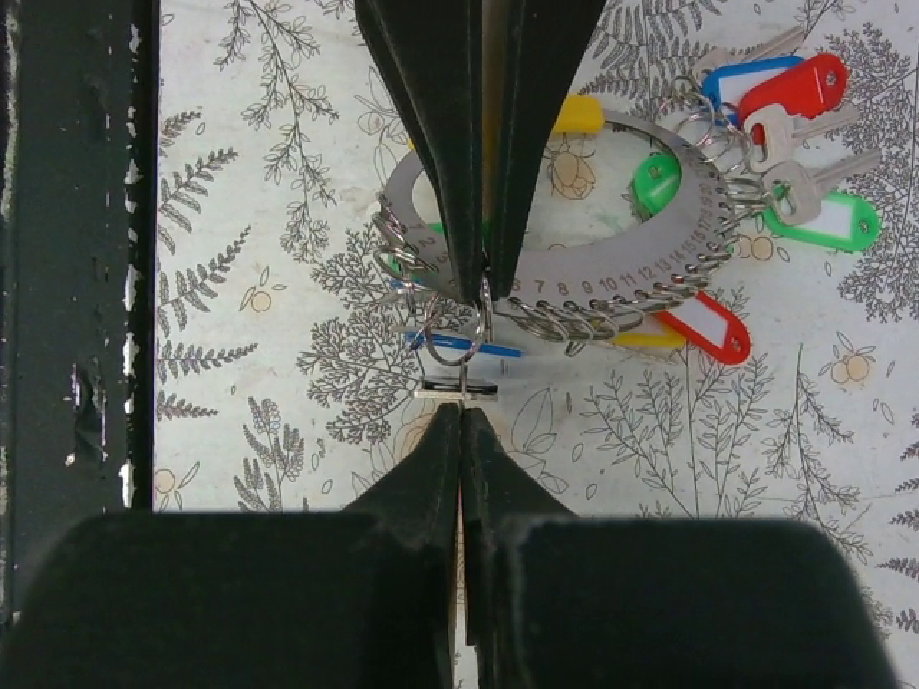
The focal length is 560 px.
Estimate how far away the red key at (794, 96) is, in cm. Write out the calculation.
Actual size ≈ 1.8 cm
Endpoints: (783, 73), (804, 115)
Size in the image = √((804 - 783)² + (115 - 73)²) = 47 px
Depth = focal length · actual size / size in the image = 560 · 1.8 / 47 = 21.4 cm
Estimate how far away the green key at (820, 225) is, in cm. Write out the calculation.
Actual size ≈ 2.0 cm
Endpoints: (817, 243), (827, 195)
Size in the image = √((827 - 817)² + (243 - 195)²) = 49 px
Depth = focal length · actual size / size in the image = 560 · 2.0 / 49 = 22.9 cm
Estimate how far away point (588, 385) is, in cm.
21.2
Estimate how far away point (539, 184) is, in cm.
21.3
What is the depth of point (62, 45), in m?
0.202
